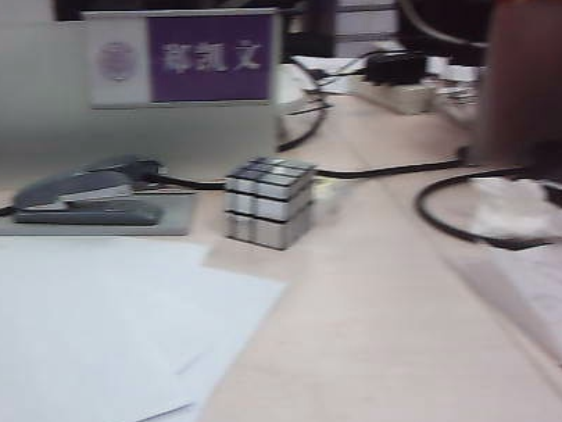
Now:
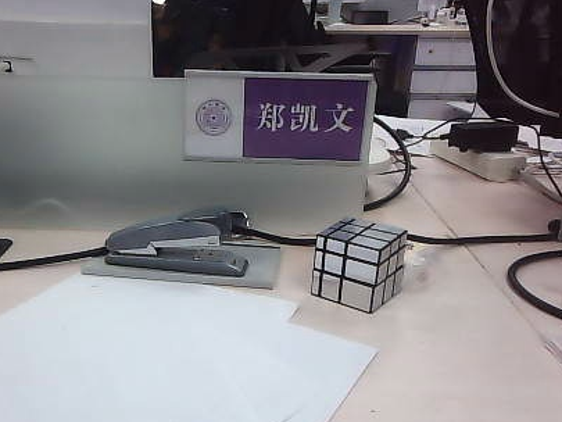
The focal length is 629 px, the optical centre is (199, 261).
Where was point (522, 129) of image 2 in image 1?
[434, 60]
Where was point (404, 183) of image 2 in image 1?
[319, 122]
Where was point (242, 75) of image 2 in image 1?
[144, 15]
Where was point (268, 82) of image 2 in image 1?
[172, 21]
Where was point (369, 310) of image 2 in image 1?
[281, 247]
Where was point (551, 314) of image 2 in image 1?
[454, 236]
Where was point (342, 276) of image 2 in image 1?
[253, 216]
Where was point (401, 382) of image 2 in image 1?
[309, 313]
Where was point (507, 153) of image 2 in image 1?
[418, 85]
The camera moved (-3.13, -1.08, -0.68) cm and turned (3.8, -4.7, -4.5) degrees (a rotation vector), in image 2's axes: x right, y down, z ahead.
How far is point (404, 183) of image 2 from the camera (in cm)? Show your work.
Same point in image 1: (319, 122)
Lens distortion: small
Corrected for the turn = (319, 122) rotated by (-3.8, 4.7, 4.5) degrees = (381, 175)
Parallax in x = 381 − 404 = -23 px
Pixels from centre = 381 − 199 = 182 px
Depth = (focal length × move right − pixels from centre × move ahead) ÷ parallax = (629 × (-3.13) − 182 × (-0.68)) ÷ (-23) = (-1968.77 − (-123.76)) ÷ (-23) = -1845.01 ÷ (-23) = 80.2 cm
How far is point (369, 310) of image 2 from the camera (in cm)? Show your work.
Same point in image 1: (281, 247)
Lens distortion: small
Corrected for the turn = (281, 247) rotated by (-3.8, 4.7, 4.5) degrees = (333, 297)
Parallax in x = 333 − 369 = -36 px
Pixels from centre = 333 − 199 = 134 px
Depth = (focal length × move right − pixels from centre × move ahead) ÷ parallax = (629 × (-3.13) − 134 × (-0.68)) ÷ (-36) = (-1968.77 − (-91.12)) ÷ (-36) = -1877.65 ÷ (-36) = 52.2 cm
